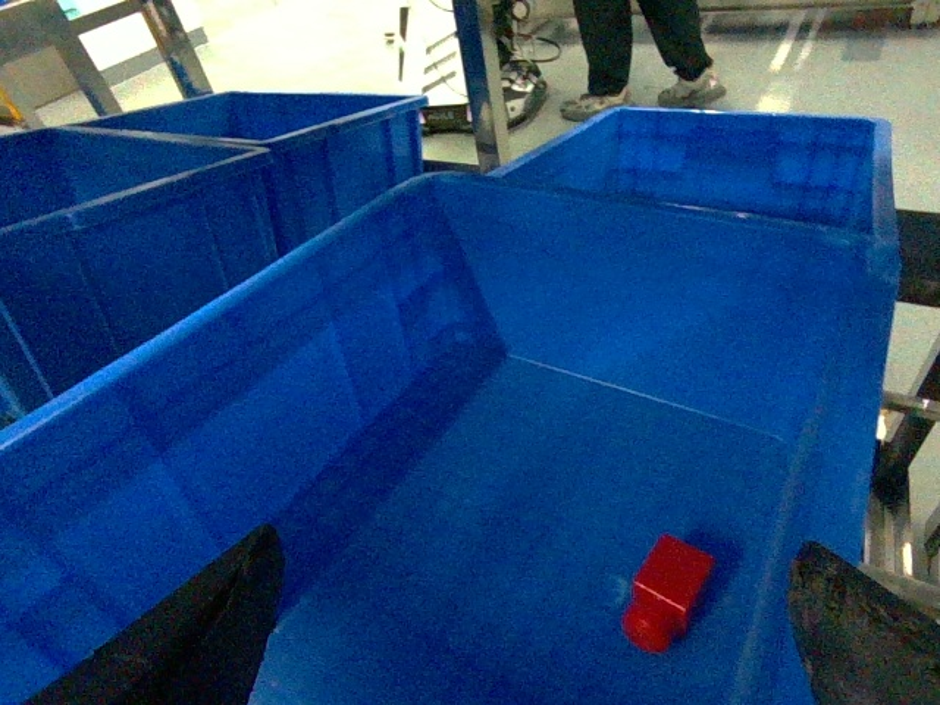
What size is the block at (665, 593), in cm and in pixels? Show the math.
Actual size ≈ 6.1 cm
Edge pixels: (641, 649), (687, 543)
Size in the image = √((687 − 641)² + (649 − 543)²) = 116 px
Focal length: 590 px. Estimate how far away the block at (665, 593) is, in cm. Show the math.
Depth = focal length × actual size ÷ size in the image = 590 × 6.1 ÷ 116 = 31.0 cm
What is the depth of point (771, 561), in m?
0.322
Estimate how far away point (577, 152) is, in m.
0.660
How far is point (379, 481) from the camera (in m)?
0.430
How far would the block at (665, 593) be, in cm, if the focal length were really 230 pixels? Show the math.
Depth = focal length × actual size ÷ size in the image = 230 × 6.1 ÷ 116 = 12.1 cm
